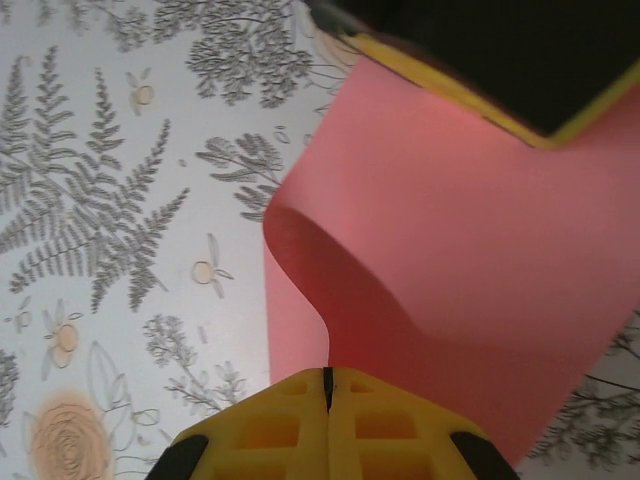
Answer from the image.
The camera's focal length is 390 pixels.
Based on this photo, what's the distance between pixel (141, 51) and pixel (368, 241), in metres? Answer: Approx. 0.118 m
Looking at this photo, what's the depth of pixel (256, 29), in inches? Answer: Approx. 5.4 in
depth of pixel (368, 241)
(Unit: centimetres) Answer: Approx. 11.8 cm
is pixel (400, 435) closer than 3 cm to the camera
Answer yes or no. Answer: No
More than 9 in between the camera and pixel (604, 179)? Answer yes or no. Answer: No
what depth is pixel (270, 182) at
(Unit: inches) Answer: Approx. 5.2 in
